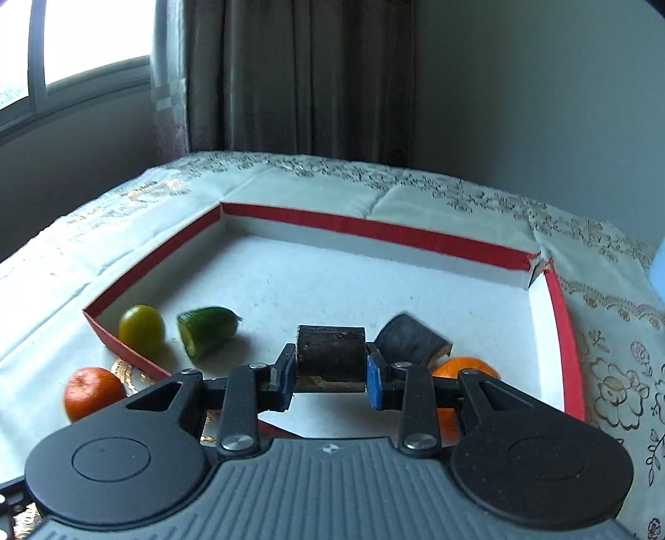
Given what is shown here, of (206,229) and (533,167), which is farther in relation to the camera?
(533,167)

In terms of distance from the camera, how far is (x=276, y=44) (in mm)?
627

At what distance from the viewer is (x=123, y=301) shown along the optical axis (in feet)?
0.674

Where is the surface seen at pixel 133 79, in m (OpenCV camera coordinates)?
(-0.533, -0.537, 0.593)

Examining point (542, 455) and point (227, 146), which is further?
point (227, 146)

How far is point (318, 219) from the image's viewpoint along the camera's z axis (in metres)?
0.279

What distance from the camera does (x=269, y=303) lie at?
8.97 inches

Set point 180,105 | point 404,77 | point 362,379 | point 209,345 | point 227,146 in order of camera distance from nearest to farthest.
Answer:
1. point 362,379
2. point 209,345
3. point 180,105
4. point 227,146
5. point 404,77

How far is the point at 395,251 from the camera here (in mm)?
264

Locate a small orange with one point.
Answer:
[464,363]

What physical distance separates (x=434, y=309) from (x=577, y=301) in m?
0.158

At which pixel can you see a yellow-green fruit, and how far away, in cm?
[141,326], 16.8 cm

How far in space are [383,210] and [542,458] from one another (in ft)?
1.104

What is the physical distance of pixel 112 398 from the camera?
0.130 m

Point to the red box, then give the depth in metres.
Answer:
[374,227], 0.264 metres

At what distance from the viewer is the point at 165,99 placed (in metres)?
0.613

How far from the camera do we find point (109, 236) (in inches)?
12.68

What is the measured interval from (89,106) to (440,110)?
1140mm

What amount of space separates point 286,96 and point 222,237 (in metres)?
0.610

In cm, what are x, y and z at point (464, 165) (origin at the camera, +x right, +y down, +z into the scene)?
(48.5, -40.0, 99.7)
